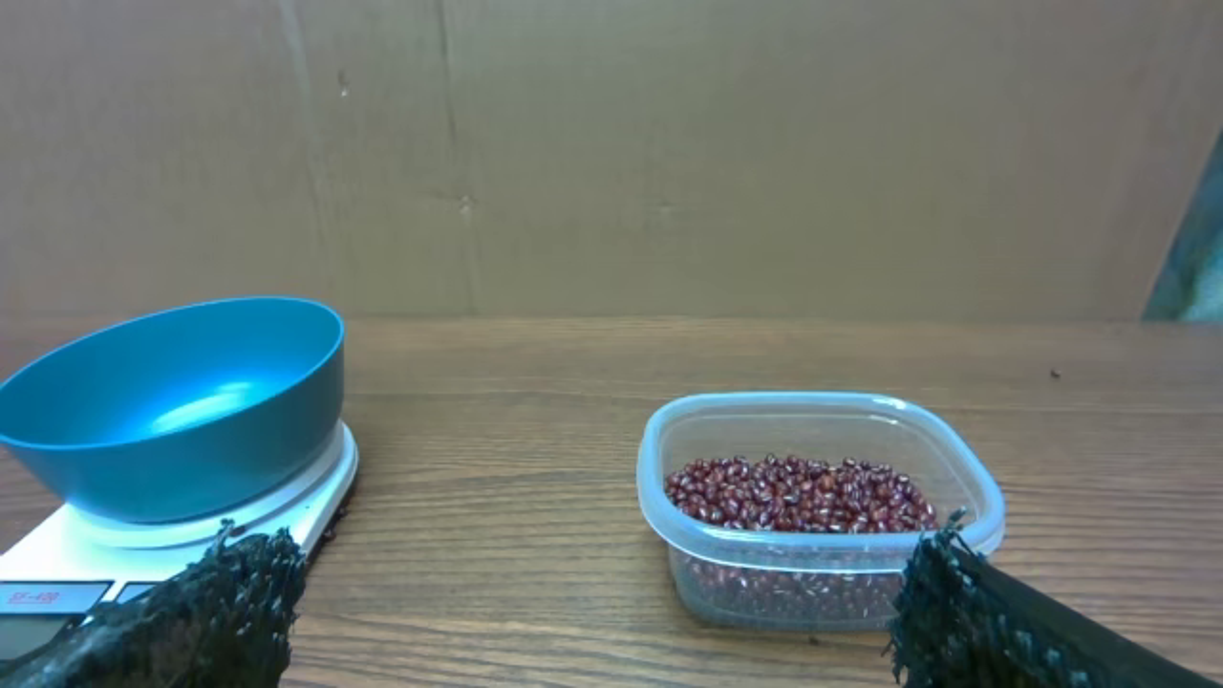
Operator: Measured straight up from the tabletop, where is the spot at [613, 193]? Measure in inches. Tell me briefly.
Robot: Relative to the tabletop, the height of the spot at [613, 193] is 4.9 inches.
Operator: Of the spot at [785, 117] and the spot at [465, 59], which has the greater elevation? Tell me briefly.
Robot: Of the spot at [785, 117] and the spot at [465, 59], the spot at [465, 59] is higher.
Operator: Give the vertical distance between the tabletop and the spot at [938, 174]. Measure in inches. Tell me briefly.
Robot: Relative to the tabletop, the height of the spot at [938, 174] is 5.5 inches.
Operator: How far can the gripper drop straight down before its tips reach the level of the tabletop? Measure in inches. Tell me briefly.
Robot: The tool tip's height over the tabletop is 7.2 inches.
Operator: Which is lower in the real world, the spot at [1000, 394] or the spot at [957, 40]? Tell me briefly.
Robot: Of the spot at [1000, 394] and the spot at [957, 40], the spot at [1000, 394] is lower.
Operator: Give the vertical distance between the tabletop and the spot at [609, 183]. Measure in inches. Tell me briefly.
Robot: Relative to the tabletop, the height of the spot at [609, 183] is 5.3 inches.
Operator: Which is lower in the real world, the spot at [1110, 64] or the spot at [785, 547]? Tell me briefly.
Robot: The one that's lower is the spot at [785, 547].
